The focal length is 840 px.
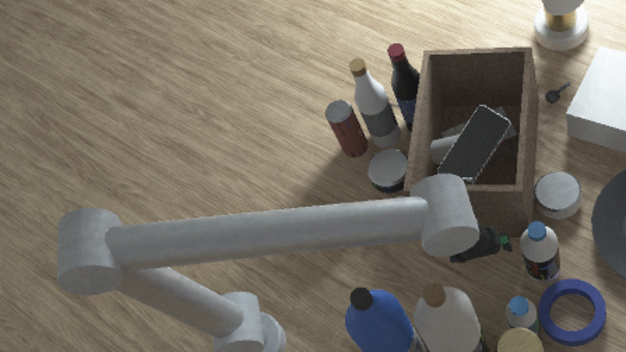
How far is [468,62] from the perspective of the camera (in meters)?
1.536

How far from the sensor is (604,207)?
1441 millimetres

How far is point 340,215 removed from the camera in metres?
1.167

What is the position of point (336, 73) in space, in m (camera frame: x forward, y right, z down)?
(1.810, 0.051, -0.221)

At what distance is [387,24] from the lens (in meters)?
1.837

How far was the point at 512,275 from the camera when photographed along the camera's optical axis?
1449 millimetres

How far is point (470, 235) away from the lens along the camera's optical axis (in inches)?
45.90

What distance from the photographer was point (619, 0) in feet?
5.514

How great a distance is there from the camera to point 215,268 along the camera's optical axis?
64.85 inches

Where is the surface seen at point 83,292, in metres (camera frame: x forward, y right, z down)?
(1.182, -0.310, 0.159)

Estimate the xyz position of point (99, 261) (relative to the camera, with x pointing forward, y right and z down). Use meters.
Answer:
(1.134, -0.277, 0.112)

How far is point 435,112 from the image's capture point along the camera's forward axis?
1593 mm
